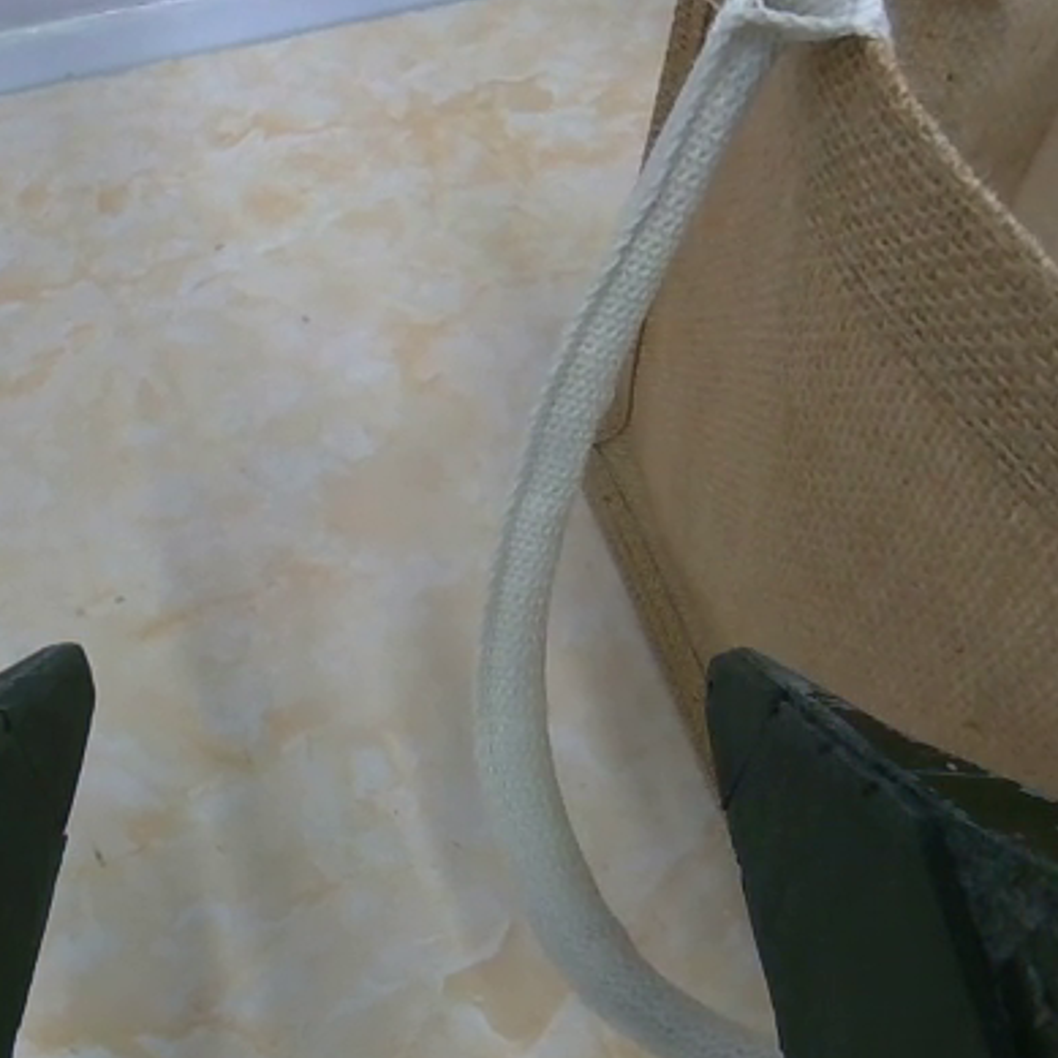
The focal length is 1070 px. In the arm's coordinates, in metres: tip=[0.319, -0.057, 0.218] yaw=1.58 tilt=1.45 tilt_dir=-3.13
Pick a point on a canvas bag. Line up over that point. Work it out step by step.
Canvas bag: pixel (917, 441)
Spot straight below the gripper: (438, 969)
Error right in the image ≈ 0.076 m
Error up in the image ≈ 0.029 m
Image right, in the arm's axes = (cos(yaw), sin(yaw)) = (cos(1.58), sin(1.58)) = (-0.009, 1.000)
Image up, in the arm's axes = (-sin(yaw), cos(yaw)) = (-1.000, -0.009)
Move = error right × image right + error up × image up = 0.076 × (-0.009, 1.000) + 0.029 × (-1.000, -0.009) = (-0.030, 0.076) m
Target = tip + move = (0.319, -0.057) + (-0.030, 0.076) = (0.289, 0.019) m
Length of the move = √((-0.030)² + 0.076²) = 0.082 m
Lined up before the move (within 0.02 m)? 0.082 ≥ 0.02, so no
